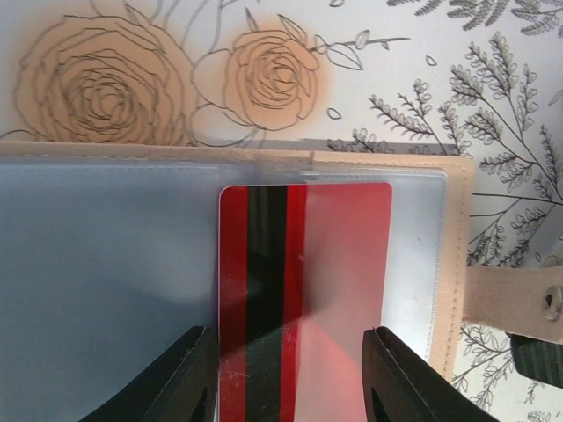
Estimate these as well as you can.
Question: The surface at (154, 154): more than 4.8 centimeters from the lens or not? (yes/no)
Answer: Yes

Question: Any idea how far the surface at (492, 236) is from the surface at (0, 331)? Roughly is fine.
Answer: In the real scene, the surface at (492, 236) and the surface at (0, 331) are separated by 15 centimeters, point to point.

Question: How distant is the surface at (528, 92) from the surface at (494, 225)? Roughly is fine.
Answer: The distance of the surface at (494, 225) from the surface at (528, 92) is about 5 centimeters.

